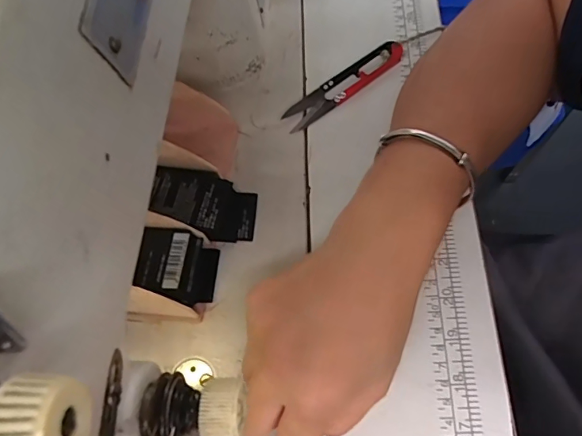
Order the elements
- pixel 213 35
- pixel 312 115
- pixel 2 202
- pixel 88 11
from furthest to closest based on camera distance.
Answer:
pixel 312 115
pixel 213 35
pixel 88 11
pixel 2 202

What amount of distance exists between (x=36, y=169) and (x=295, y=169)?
0.229 m

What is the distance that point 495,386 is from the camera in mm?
253

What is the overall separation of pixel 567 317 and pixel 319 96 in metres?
0.312

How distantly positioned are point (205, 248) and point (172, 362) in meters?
0.074

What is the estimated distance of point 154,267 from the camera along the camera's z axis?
0.263 metres

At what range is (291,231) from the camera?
11.88 inches

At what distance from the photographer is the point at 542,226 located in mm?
547

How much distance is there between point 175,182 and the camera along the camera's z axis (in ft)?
0.955

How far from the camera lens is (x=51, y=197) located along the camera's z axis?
10.4 cm

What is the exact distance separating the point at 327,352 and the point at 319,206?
0.126 metres

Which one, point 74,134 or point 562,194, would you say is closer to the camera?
point 74,134

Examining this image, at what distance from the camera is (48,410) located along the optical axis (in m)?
0.066

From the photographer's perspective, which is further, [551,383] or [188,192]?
[551,383]

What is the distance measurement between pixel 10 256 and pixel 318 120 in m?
0.258

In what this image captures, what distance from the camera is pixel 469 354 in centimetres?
26.2

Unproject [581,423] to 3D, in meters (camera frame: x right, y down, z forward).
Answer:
(0.216, 0.153, 0.321)

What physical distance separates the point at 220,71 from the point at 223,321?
180mm

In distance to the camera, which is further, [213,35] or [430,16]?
[430,16]

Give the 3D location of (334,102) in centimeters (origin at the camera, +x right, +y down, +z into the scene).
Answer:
(3.3, -8.6, 33.2)

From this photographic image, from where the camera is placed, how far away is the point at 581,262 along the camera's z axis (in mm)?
429

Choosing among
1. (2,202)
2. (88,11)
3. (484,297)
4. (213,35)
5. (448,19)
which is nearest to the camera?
(2,202)

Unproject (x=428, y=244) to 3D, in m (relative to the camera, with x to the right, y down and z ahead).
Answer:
(0.071, 0.013, 0.226)
